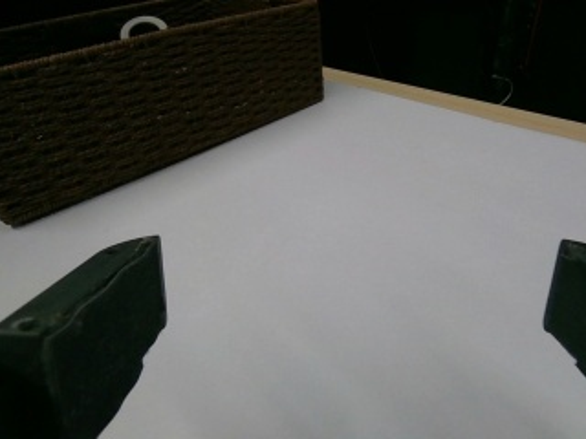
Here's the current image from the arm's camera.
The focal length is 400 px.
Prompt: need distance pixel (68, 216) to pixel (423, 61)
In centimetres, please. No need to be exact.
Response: Best guess: 142 centimetres.

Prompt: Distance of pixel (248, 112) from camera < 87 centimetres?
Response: Yes

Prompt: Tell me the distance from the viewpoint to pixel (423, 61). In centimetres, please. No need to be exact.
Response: 146 centimetres from the camera.

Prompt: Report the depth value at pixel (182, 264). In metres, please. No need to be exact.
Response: Around 0.30 metres.

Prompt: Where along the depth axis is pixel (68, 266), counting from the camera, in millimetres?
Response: Close to 314 millimetres.

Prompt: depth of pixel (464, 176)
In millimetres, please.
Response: Roughly 350 millimetres.

